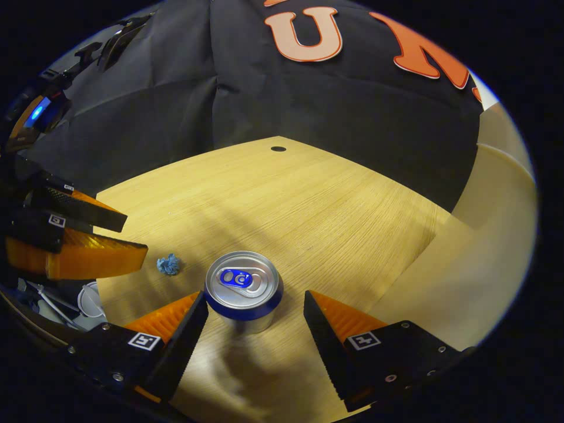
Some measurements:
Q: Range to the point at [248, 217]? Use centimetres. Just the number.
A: 35.3
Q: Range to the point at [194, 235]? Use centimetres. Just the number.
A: 30.1
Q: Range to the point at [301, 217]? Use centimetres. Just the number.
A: 36.3
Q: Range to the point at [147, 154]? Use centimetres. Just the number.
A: 56.9
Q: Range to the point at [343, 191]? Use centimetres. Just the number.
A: 44.2
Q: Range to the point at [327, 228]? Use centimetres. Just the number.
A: 34.2
